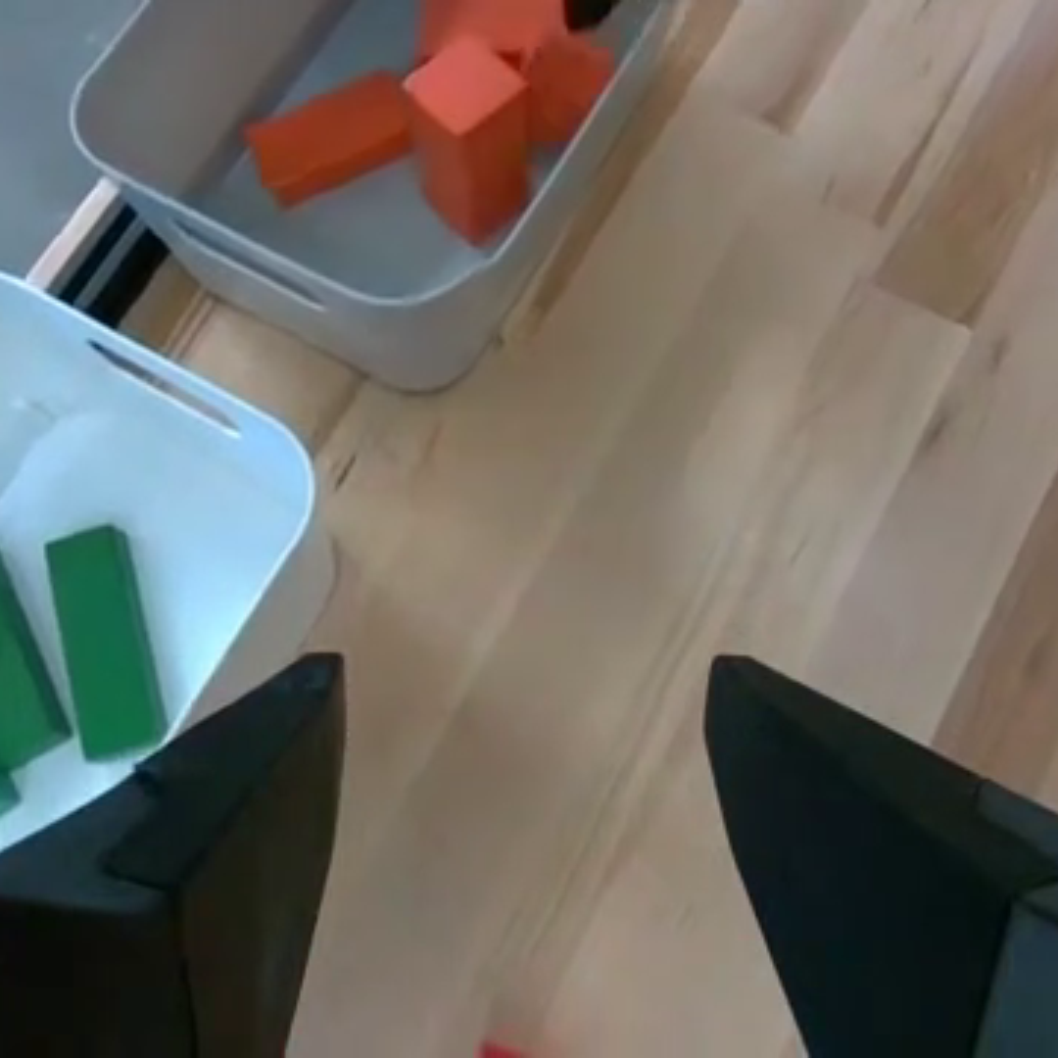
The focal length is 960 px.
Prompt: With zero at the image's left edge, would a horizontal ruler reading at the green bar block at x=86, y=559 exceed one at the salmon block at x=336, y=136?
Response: no

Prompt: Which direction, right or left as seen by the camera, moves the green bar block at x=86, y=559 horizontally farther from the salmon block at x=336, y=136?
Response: left

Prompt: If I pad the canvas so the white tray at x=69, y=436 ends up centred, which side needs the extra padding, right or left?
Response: left

